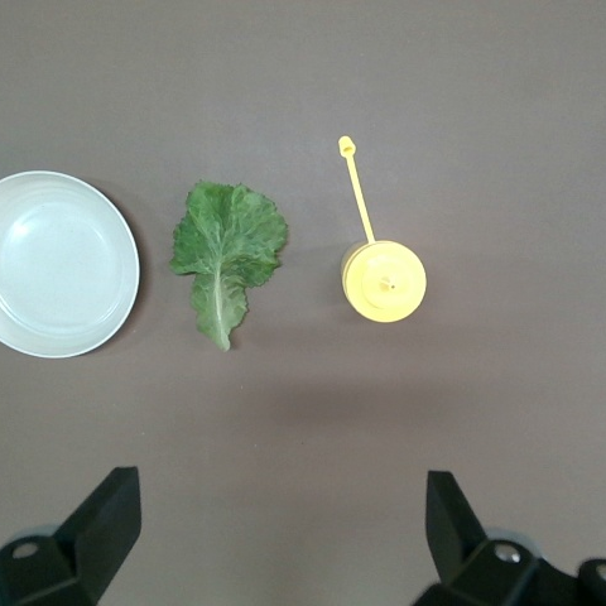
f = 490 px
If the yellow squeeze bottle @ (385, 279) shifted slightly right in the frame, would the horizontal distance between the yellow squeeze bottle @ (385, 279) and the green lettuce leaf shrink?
no
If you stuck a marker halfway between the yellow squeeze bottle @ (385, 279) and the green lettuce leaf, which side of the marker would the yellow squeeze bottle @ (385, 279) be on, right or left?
right
